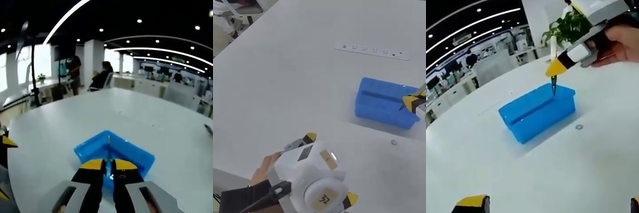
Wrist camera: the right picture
[INFO] nearer to lens (the surface at <613, 162> / the surface at <560, 95>): The surface at <613, 162>
[INFO] range to the surface at <594, 71>: 52.6 cm
[INFO] the surface at <523, 110> depth: 38.6 cm
[INFO] the surface at <462, 149> depth (from camera): 37.8 cm
[INFO] depth of the surface at <508, 102>: 53.1 cm
[INFO] measured depth of the surface at <562, 149>: 23.7 cm
[INFO] distance the surface at <462, 149> to the surface at <613, 162>: 40.8 cm
